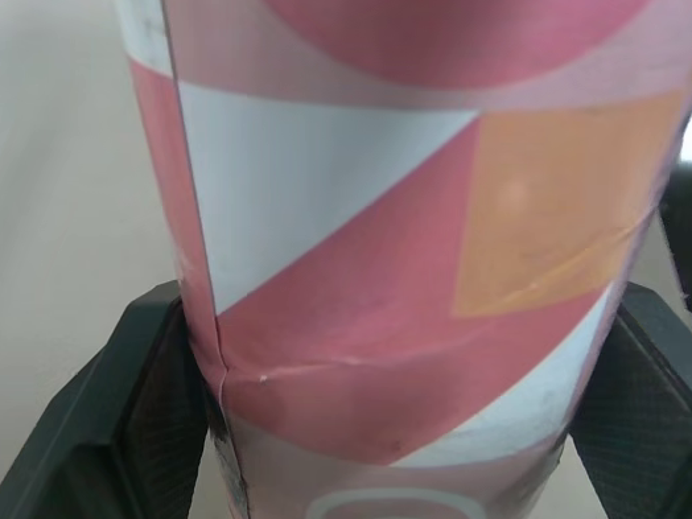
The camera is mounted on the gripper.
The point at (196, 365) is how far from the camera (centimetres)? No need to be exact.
Depth: 7 centimetres.
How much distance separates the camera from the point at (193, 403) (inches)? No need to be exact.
About 3 inches from the camera.
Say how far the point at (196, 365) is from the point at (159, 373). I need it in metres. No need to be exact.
I'd say 0.01 metres.
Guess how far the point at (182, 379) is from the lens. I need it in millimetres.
Roughly 69 millimetres from the viewpoint.
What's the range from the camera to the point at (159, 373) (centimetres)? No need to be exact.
Approximately 6 centimetres.
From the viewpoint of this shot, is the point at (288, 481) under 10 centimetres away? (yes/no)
yes
